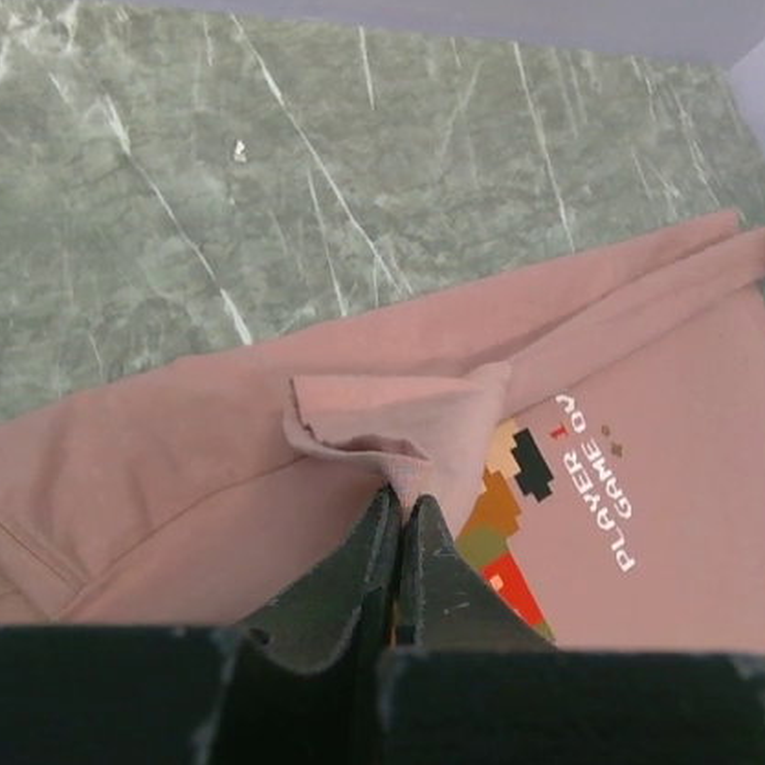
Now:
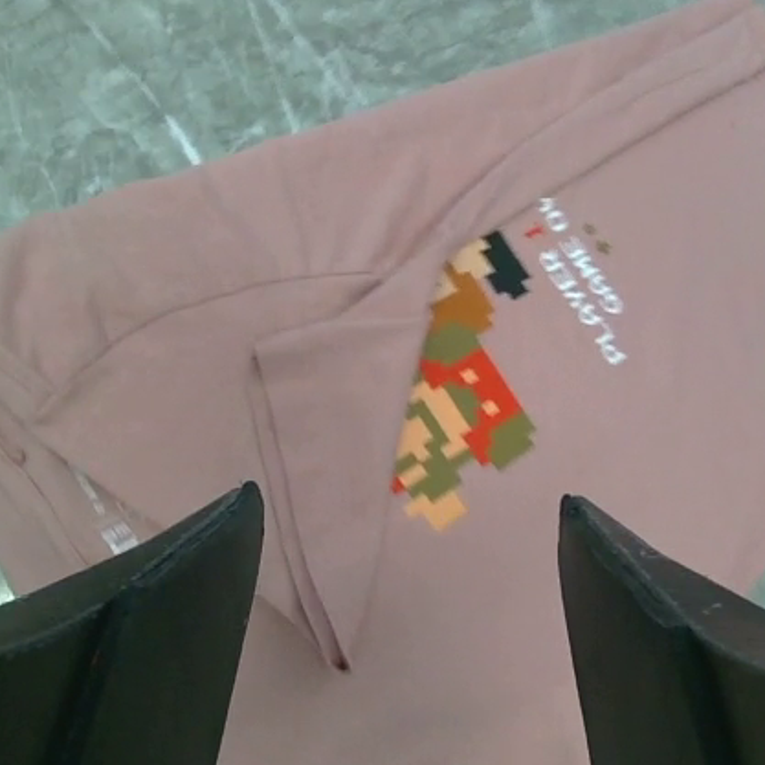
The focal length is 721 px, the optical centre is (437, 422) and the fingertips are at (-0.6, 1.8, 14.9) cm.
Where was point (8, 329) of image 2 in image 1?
[43, 511]
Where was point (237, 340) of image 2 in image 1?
[288, 524]
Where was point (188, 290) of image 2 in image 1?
[237, 469]
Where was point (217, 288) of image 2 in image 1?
[268, 467]
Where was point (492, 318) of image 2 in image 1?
[519, 520]
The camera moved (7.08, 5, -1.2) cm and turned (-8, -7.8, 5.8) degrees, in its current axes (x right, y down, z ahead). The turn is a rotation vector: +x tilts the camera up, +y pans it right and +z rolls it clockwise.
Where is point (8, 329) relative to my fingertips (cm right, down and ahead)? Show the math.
Same point in image 1: (43, 511)
Lens distortion: small
Without the rotation = (43, 511) rotated by (8, 7.8, -5.8) degrees = (171, 439)
Disparity in x = 171 - 8 = 163 px
Pixels from centre = 171 - 437 = -266 px
Depth = (focal length * move right - pixels from centre * move ahead) / disparity = (721 * 7.08 - (-266) * (-1.2)) / 163 = (5104.68 - 319.2) / 163 = 4785.48 / 163 = 29.4 cm
Right of the camera: about -17.8 cm
Down from the camera: about -3.9 cm
From the fingertips = (right, down, depth) - fingertips = (-17.8, -3.9, 29.4) - (-0.6, 1.8, 14.9) = (-17.2, -5.7, 14.5) cm
If I closed now, would that point be between the fingertips? no
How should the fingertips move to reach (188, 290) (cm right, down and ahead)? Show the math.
Same point in image 1: (237, 469)
Lens distortion: small
Without the rotation = (237, 469) rotated by (8, 7.8, -5.8) degrees = (340, 383)
Disparity in x = 340 - 188 = 152 px
Pixels from centre = 340 - 437 = -97 px
Depth = (focal length * move right - pixels from centre * move ahead) / disparity = (721 * 7.08 - (-97) * (-1.2)) / 152 = (5104.68 - 116.4) / 152 = 4988.28 / 152 = 32.8 cm
Right of the camera = (x - centre x) * depth / focal length = (188 - 437) * 32.8 / 721 = -11.3 cm
Down from the camera = (y - centre y) * depth / focal length = (290 - 422) * 32.8 / 721 = -6.0 cm
From the fingertips = (right, down, depth) - fingertips = (-11.3, -6.0, 32.8) - (-0.6, 1.8, 14.9) = (-10.7, -7.8, 17.9) cm
If I closed now, would that point be between the fingertips? no
